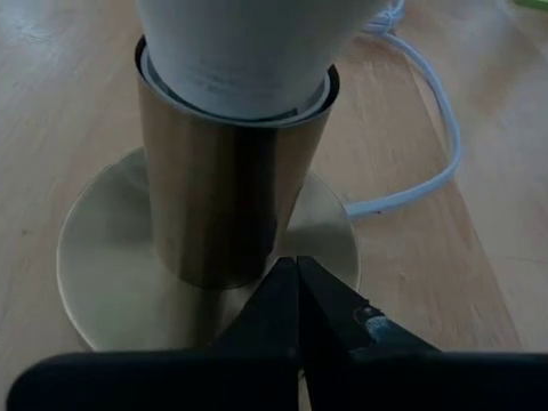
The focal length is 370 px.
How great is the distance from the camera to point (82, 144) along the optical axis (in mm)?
158

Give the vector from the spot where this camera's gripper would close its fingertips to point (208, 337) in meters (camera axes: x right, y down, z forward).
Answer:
(-0.026, 0.020, 0.001)

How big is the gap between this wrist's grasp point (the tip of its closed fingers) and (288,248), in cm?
2.8

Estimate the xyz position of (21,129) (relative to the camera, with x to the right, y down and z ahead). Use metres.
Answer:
(-0.111, -0.033, 0.157)

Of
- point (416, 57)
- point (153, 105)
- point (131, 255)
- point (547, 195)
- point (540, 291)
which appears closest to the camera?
point (153, 105)

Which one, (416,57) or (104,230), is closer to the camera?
(104,230)

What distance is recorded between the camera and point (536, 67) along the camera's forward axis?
0.978 ft

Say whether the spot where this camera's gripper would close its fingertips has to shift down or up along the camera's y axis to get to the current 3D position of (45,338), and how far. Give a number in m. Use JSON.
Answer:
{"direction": "down", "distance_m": 0.020}

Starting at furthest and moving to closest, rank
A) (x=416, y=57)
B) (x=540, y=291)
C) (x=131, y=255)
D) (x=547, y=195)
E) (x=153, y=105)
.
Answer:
(x=416, y=57) > (x=547, y=195) > (x=540, y=291) > (x=131, y=255) > (x=153, y=105)

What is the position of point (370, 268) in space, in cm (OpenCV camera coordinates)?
(3.7, 2.5, 14.5)

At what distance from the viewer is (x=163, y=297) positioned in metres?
0.115

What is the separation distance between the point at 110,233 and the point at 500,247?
16.2cm

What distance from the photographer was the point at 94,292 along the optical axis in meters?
0.113

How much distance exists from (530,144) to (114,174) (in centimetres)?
23.1

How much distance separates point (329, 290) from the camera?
8.1cm

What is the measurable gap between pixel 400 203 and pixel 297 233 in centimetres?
5.7

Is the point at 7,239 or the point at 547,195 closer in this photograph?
the point at 7,239

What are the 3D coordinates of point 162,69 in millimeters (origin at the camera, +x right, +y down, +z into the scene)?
(-21, -26, 69)

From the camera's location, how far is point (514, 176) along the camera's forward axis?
7.91 inches

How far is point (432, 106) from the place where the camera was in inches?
9.10

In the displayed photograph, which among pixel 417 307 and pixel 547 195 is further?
pixel 547 195

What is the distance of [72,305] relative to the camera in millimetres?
109

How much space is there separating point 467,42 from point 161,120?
31.5 cm

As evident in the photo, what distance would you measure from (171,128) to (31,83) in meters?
0.149

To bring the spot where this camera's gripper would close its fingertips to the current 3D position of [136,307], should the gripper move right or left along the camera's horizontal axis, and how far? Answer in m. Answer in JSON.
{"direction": "left", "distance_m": 0.049}

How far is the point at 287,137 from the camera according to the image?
0.075 meters

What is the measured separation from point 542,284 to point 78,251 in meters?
0.181
